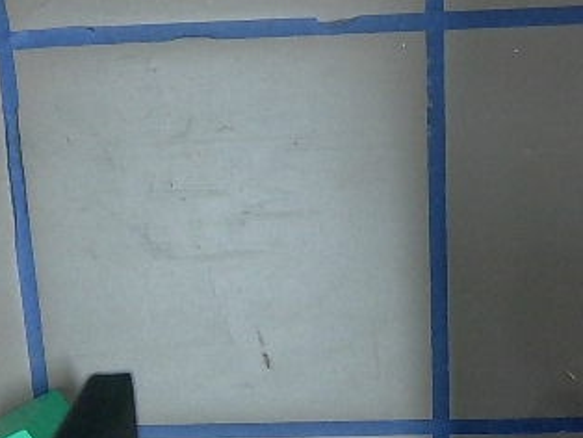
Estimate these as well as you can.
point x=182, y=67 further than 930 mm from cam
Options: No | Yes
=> No
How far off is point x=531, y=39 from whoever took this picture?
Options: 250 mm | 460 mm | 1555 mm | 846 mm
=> 460 mm
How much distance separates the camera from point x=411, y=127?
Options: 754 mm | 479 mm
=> 479 mm
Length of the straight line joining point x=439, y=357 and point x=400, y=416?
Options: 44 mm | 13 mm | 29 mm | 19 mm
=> 44 mm
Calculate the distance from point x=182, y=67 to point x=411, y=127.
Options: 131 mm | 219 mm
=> 131 mm
